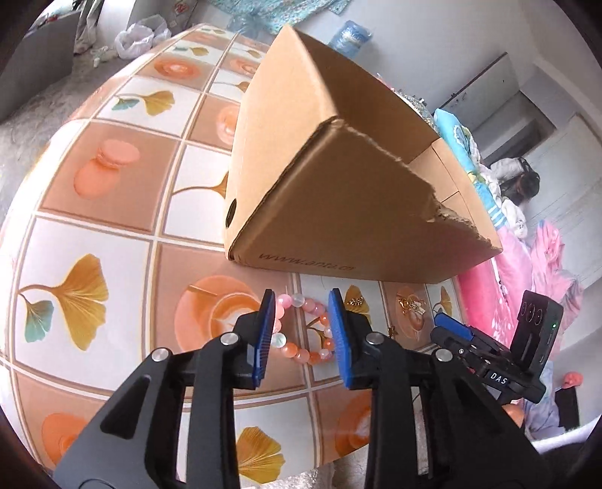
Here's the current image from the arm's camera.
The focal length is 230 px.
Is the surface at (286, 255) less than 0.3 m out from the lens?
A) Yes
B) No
A
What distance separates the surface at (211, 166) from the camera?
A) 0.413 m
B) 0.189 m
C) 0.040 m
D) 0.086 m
B
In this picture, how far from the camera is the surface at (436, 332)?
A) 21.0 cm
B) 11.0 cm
A
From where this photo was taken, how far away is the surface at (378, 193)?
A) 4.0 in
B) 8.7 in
A
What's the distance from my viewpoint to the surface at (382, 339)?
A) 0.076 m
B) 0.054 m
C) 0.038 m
A
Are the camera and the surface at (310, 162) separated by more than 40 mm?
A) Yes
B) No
A
